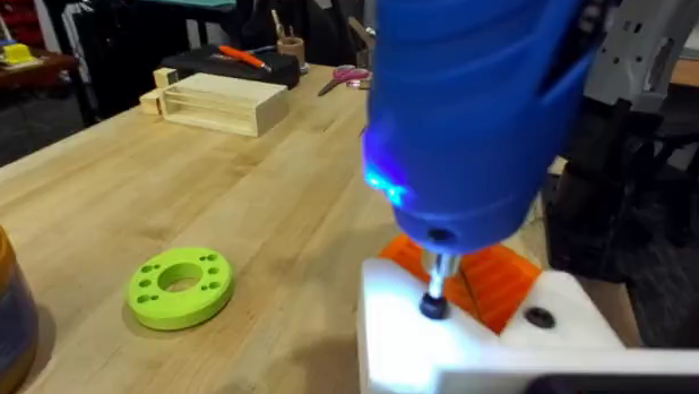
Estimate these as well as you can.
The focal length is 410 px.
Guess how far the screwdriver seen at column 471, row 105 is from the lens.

Close to 90 millimeters.

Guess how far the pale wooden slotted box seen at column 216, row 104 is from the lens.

Close to 672 millimeters.

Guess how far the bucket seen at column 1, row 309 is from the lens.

Close to 259 millimeters.

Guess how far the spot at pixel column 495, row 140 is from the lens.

Close to 95 millimeters.

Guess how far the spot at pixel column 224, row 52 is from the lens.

Close to 832 millimeters.

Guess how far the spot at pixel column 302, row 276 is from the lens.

Close to 398 millimeters.

